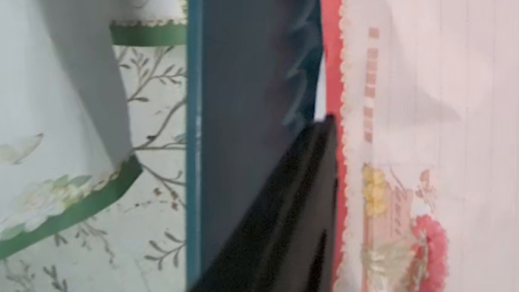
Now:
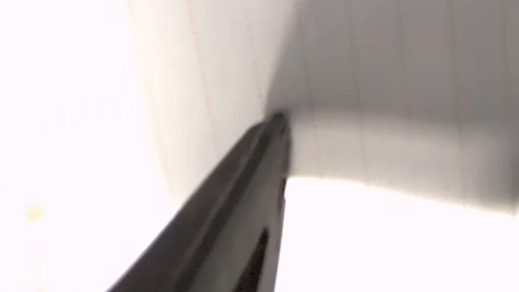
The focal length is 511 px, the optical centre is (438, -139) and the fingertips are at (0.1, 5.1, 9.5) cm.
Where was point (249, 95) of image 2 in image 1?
out of view
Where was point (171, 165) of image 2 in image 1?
[443, 24]
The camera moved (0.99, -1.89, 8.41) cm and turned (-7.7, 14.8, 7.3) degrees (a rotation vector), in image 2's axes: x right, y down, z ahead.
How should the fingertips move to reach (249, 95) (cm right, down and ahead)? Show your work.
Match in image 1: out of view, so can't triangulate
Estimated depth ≈ 9.2 cm
Right of the camera ≈ -3.4 cm
Down from the camera ≈ 3.9 cm
From the fingertips = (right, down, depth) − fingertips = (-3.4, 3.9, 9.2) − (0.1, 5.1, 9.5) = (-3.5, -1.2, -0.3) cm
Would closing now pinch that exact spot? maybe
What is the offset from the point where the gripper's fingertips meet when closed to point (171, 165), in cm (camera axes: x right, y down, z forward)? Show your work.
Match in image 1: (443, 24)
Lens distortion: small
Without the rotation = (443, 24) rotated by (7.7, -14.8, -7.3) degrees = (327, -39)
Disparity in y = -39 − 165 = -204 px
Pixels from centre = -39 − (-139) = 100 px
Depth = (focal length × move down − pixels from centre × move ahead) / disparity = (511 × (-1.89) − 100 × 8.41) / (-204) = (-965.79 − 841) / (-204) = -1806.79 / (-204) = 8.9 cm
Right of the camera ≈ -4.6 cm
Down from the camera ≈ 4.9 cm
From the fingertips = (right, down, depth) − fingertips = (-4.6, 4.9, 8.9) − (0.1, 5.1, 9.5) = (-4.7, -0.2, -0.6) cm
Would closing now pinch that exact spot? maybe
